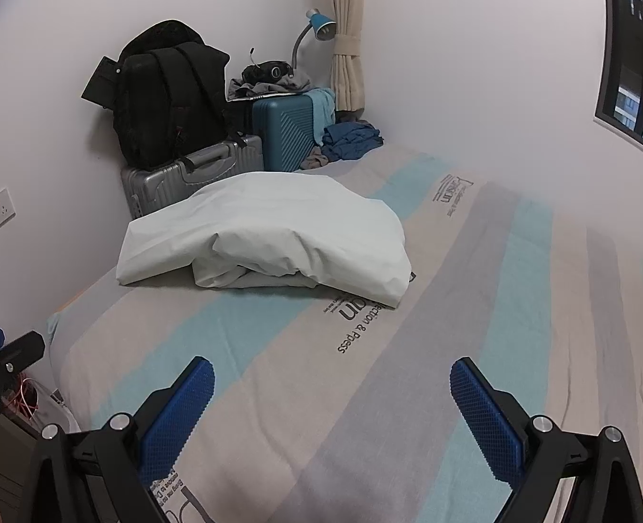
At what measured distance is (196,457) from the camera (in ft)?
0.886

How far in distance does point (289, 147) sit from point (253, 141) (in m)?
0.164

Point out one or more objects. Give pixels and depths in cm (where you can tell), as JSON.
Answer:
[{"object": "blue lamp", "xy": [318, 24]}, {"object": "teal suitcase", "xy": [285, 129], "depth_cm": 96.6}, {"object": "striped bed cover", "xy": [494, 350], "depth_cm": 42.2}]

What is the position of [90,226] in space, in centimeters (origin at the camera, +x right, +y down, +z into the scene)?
(-78.5, -13.1, 76.6)

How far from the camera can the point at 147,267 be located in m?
0.457

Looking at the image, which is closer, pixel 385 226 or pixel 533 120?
pixel 385 226

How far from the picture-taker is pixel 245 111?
0.913 m

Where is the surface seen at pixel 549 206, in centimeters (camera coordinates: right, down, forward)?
(87.2, -22.8, 86.3)

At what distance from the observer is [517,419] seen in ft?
0.199

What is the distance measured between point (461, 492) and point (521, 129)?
1.129 m

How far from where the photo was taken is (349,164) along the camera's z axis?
104.8 centimetres

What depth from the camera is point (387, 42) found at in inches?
37.39

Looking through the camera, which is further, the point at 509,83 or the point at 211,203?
the point at 509,83

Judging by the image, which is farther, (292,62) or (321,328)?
(292,62)

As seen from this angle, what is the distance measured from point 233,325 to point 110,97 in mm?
741

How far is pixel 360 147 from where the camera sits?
1.100 meters

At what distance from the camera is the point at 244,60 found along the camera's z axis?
94.6 cm

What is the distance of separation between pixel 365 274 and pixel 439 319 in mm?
161
